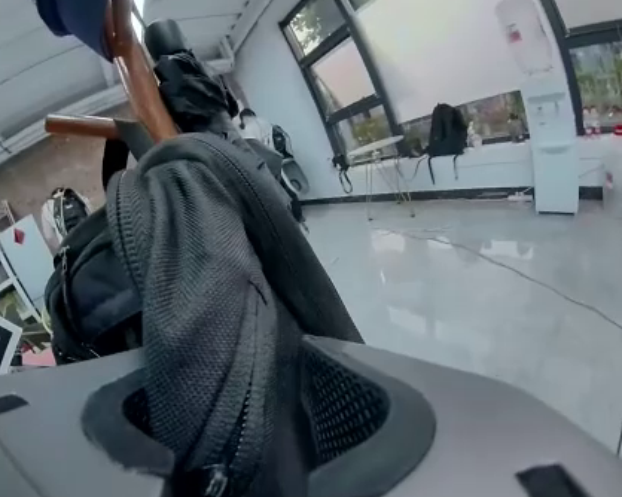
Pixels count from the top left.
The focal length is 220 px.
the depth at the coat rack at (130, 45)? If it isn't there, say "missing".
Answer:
Somewhere near 0.12 metres.
